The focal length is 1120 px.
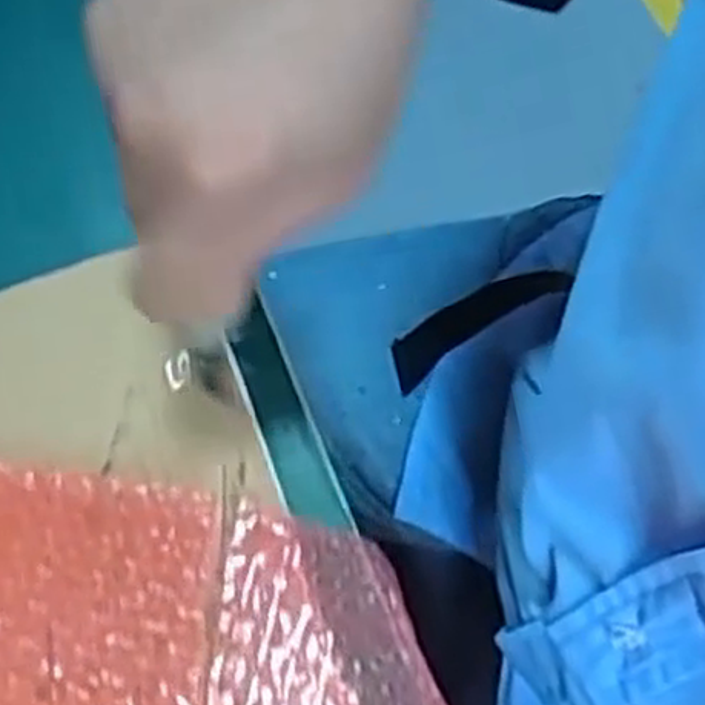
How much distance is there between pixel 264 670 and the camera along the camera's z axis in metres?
0.326

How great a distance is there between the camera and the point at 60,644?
0.330 meters

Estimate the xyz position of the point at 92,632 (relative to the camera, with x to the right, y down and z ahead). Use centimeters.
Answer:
(-7.4, 7.9, 32.9)

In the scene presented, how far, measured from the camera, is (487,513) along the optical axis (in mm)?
588

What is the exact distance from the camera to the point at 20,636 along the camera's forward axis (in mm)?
332

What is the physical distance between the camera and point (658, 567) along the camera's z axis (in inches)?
12.17

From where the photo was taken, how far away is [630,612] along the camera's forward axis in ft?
1.079

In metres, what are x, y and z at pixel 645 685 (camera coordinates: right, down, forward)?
(0.085, 0.095, 0.339)

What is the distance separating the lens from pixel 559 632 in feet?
1.189

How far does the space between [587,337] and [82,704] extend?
0.176 meters

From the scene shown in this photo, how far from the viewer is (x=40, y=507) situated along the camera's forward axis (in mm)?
340

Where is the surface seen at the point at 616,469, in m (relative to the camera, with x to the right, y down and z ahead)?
(0.071, 0.030, 0.308)

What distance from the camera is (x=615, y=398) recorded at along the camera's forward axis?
0.985ft

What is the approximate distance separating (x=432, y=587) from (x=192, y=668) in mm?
523
